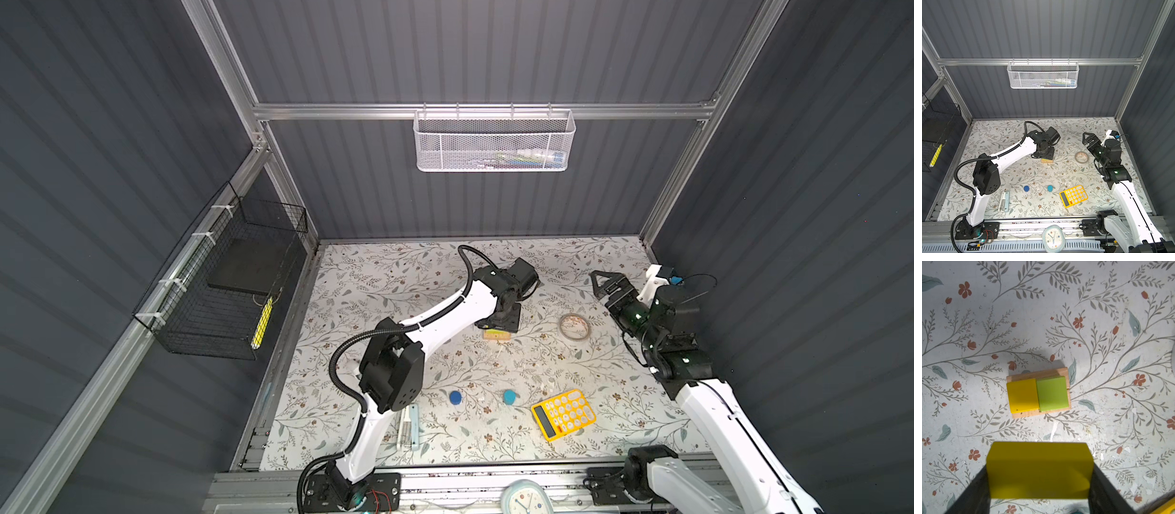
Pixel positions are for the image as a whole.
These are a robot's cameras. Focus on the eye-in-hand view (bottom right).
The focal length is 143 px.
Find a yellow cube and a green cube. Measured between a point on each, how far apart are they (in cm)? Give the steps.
Yellow cube: at (1022, 395), depth ≈ 14.5 cm
Green cube: at (1052, 393), depth ≈ 14.4 cm
Difference in the image plane ≈ 3.0 cm
Depth difference = 14.5 - 14.4 = 0.1 cm
Distance = sqrt(difference in the image plane^2 + depth difference^2) = sqrt(3.0^2 + 0.1^2) = 3.0 cm
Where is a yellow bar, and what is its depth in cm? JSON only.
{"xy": [1039, 464], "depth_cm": 8.0}
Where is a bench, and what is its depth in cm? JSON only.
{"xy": [924, 392], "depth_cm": 18.9}
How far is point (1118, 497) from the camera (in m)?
0.065
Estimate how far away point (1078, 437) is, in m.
0.198
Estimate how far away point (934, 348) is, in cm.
18.1
